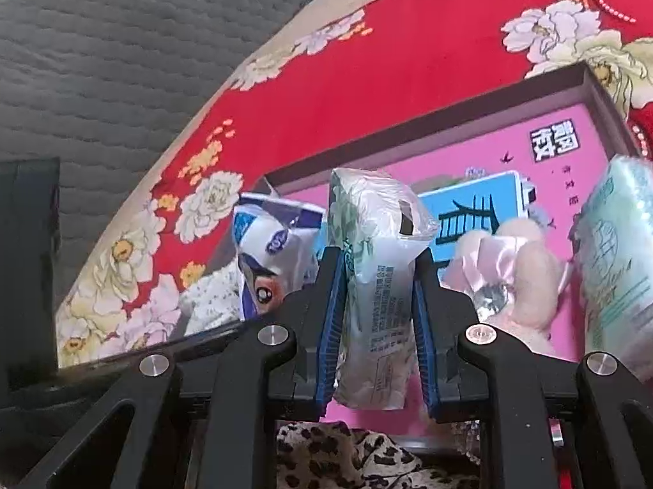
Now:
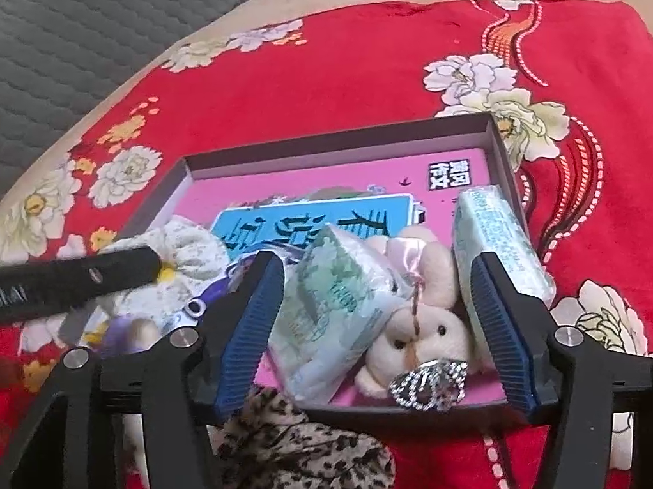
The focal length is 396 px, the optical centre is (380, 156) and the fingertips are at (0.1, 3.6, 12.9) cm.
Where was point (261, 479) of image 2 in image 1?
out of view
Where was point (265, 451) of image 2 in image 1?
out of view
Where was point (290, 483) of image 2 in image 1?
out of view
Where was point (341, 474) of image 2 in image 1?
out of view
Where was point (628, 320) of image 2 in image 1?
out of view
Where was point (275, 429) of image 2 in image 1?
[382, 481]
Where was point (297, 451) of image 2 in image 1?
out of view
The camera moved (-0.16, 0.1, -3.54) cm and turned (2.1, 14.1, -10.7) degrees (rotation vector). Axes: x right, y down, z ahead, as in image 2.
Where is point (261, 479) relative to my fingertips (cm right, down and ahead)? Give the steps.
Match in image 1: out of view, so can't triangulate
Depth by eye ≈ 12.6 cm
Right of the camera ≈ -5.3 cm
Down from the camera ≈ 14.4 cm
From the fingertips = (right, down, depth) − fingertips = (-5.3, 14.4, 12.6) − (0.1, 3.6, 12.9) = (-5.4, 10.8, -0.3) cm
If I closed now, would that point be between the fingertips? no
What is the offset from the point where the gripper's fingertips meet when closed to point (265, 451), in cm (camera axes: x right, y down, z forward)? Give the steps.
Match in image 1: out of view, so can't triangulate
Depth by eye ≈ 12.2 cm
Right of the camera ≈ -4.7 cm
Down from the camera ≈ 11.9 cm
From the fingertips = (right, down, depth) − fingertips = (-4.7, 11.9, 12.2) − (0.1, 3.6, 12.9) = (-4.8, 8.3, -0.7) cm
If I closed now, would that point be between the fingertips? no
